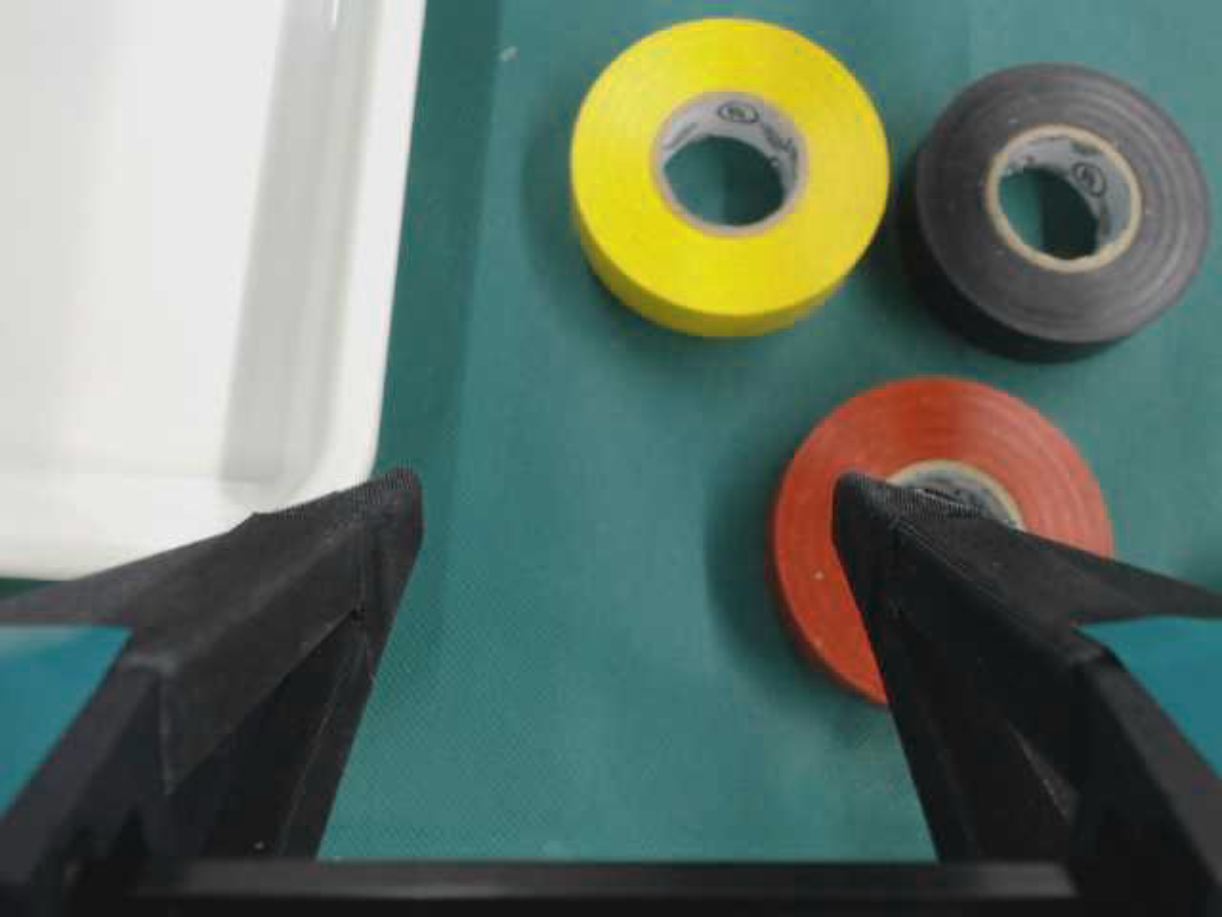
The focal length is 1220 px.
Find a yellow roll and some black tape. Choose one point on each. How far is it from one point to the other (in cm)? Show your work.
Yellow roll: at (749, 81), depth ≈ 29.0 cm
Black tape: at (1028, 310), depth ≈ 28.0 cm
Offset in the image plane ≈ 8.4 cm
Depth offset = 29.0 - 28.0 = 1.0 cm
Total distance = √(offset in the image plane² + depth offset²) = √(8.4² + 1.0²) = 8.5 cm
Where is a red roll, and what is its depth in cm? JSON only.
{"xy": [930, 430], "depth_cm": 27.1}
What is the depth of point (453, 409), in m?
0.285
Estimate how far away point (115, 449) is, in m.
0.277
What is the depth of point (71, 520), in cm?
24.6
